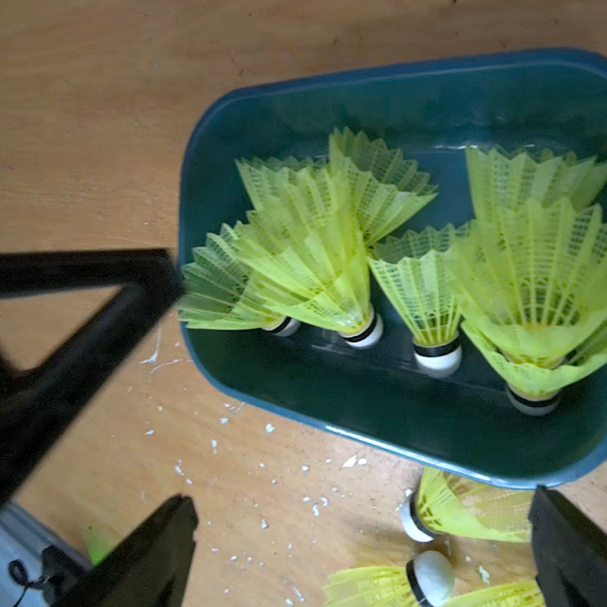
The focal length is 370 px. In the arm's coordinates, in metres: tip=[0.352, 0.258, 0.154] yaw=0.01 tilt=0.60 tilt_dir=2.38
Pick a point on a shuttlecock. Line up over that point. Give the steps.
Shuttlecock: at (378, 599)
Where the gripper would land: (457, 381)
Gap right in the picture ≈ -0.040 m
Gap up in the picture ≈ -0.126 m
Picture right, in the arm's axes = (cos(yaw), sin(yaw)) = (cos(0.01), sin(0.01)) = (1.000, 0.010)
Picture up, in the arm's axes = (-sin(yaw), cos(yaw)) = (-0.010, 1.000)
Move = gap right · picture right + gap up · picture up = -0.040 · (1.000, 0.010) + (-0.126) · (-0.010, 1.000) = (-0.039, -0.126) m
Goal = tip + move = (0.352, 0.258) + (-0.039, -0.126) = (0.313, 0.132) m
Length of the move = √((-0.039)² + (-0.126)²) = 0.132 m
Already lined up (within 0.02 m)? 0.132 ≥ 0.02, so no
